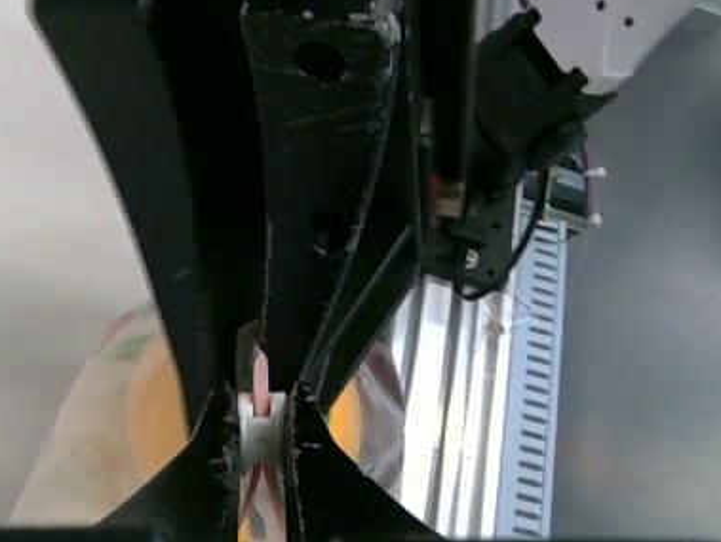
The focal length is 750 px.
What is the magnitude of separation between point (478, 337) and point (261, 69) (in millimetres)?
456

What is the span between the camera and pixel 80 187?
50.7cm

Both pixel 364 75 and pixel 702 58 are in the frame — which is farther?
pixel 702 58

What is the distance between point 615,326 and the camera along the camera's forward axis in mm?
590

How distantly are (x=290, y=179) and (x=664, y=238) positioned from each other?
575 mm

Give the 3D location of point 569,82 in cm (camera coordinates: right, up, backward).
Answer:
(12.4, 11.2, -46.7)

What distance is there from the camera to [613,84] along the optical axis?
0.467 metres

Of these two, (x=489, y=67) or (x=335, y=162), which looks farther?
(x=489, y=67)

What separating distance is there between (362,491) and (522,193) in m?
0.541

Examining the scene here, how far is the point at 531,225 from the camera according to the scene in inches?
22.31

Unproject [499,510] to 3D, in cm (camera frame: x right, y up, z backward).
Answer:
(9.2, -16.1, -50.3)

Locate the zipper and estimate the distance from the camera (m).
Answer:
[261, 430], 0.119 m

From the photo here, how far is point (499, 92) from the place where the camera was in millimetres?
489

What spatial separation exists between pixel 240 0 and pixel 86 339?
39.4 cm

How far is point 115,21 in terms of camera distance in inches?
4.51

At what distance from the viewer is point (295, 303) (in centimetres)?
14.1

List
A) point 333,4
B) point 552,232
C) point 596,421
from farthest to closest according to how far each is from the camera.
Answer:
point 552,232 > point 596,421 > point 333,4

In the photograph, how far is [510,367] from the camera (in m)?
0.549
